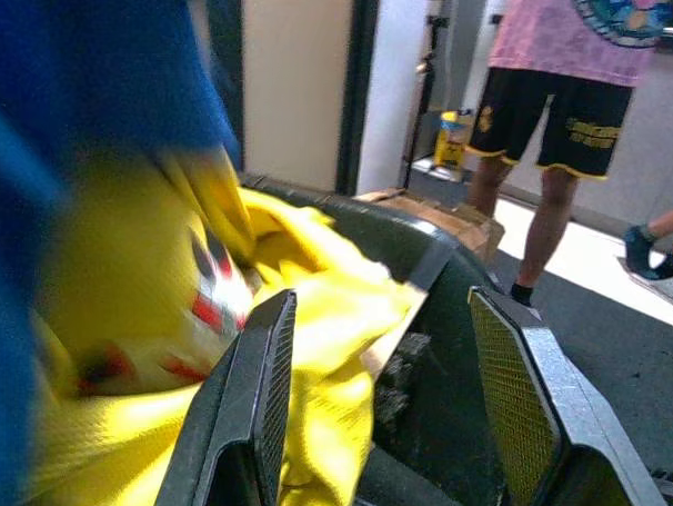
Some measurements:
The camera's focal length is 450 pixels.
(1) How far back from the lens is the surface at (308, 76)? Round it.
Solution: 92 centimeters
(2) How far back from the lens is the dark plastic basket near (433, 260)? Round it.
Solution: 32 centimeters
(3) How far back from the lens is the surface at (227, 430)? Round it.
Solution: 7 centimeters
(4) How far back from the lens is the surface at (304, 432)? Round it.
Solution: 17 centimeters
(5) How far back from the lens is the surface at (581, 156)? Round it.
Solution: 104 centimeters
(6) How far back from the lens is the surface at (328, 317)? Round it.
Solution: 21 centimeters
